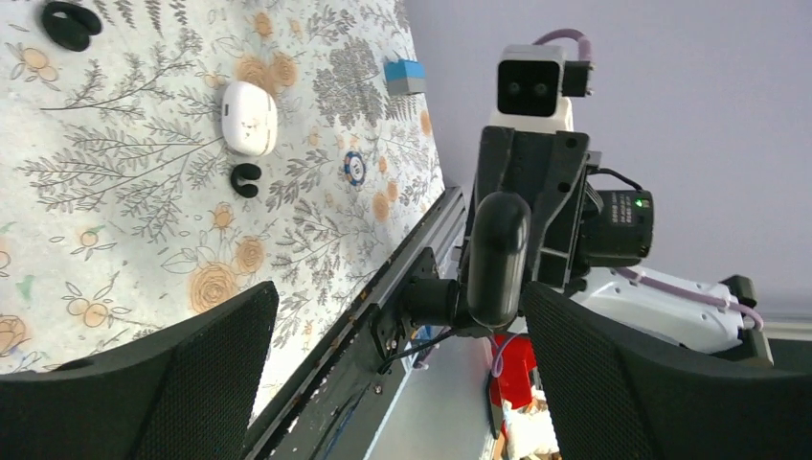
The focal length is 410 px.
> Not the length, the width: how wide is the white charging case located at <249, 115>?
About 1.6 inches.
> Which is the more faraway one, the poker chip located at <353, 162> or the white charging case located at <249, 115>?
The poker chip sits farther back.
